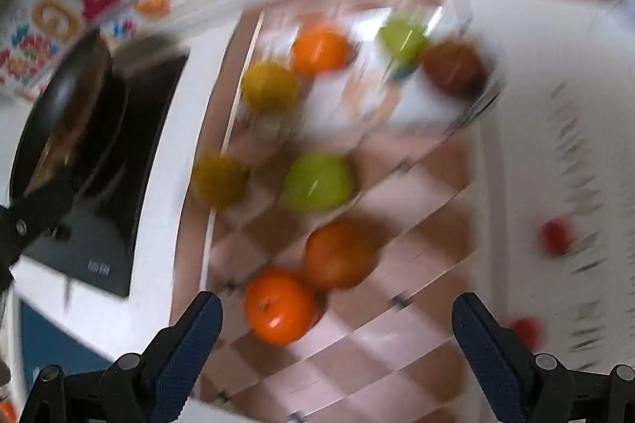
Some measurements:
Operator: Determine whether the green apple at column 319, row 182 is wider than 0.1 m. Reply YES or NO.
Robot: NO.
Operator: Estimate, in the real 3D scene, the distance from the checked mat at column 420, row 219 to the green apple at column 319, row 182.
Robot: About 0.092 m.
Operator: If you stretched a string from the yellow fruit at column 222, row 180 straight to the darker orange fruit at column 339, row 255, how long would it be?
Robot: About 0.140 m.
